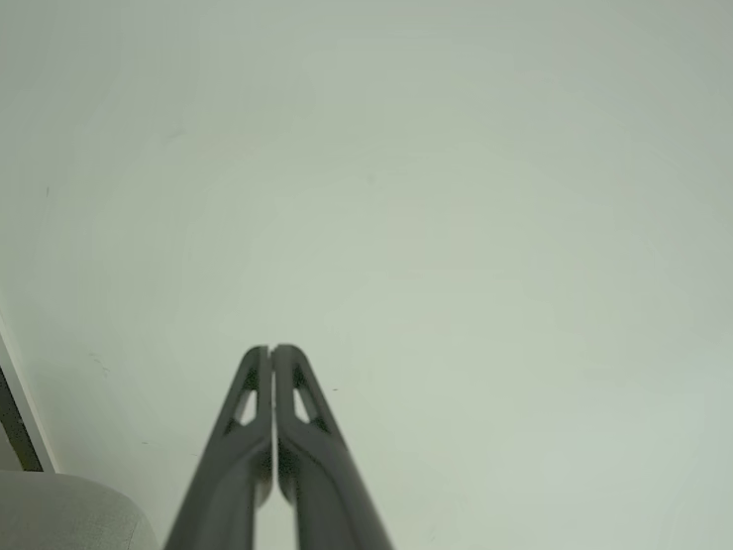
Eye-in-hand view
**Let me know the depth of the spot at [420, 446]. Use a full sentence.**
From the look of it, the spot at [420, 446] is 91.2 cm from the camera.

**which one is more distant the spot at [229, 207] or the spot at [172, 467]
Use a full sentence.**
For the spot at [229, 207] versus the spot at [172, 467], the deeper object is the spot at [172, 467].

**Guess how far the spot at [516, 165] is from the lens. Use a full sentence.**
The spot at [516, 165] has a depth from the camera of 66.9 cm.

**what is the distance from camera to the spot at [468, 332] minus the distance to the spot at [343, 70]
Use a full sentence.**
Subtracting the depth of the spot at [343, 70] from that of the spot at [468, 332] gives 21.6 cm.

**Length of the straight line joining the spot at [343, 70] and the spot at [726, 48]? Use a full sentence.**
The straight-line distance between the spot at [343, 70] and the spot at [726, 48] is 42.9 cm.

